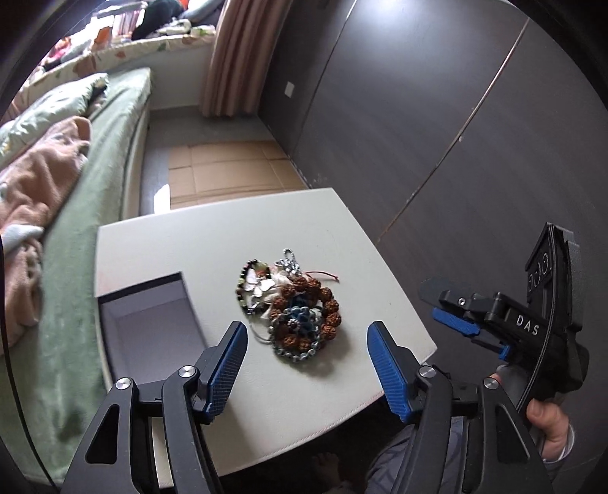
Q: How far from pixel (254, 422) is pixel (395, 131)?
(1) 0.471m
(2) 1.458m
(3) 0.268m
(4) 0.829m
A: 4
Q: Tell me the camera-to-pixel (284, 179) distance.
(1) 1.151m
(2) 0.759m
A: 1
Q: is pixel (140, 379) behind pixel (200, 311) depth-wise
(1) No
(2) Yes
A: 1
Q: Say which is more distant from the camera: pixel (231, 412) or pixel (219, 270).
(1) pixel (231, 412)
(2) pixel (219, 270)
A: 2
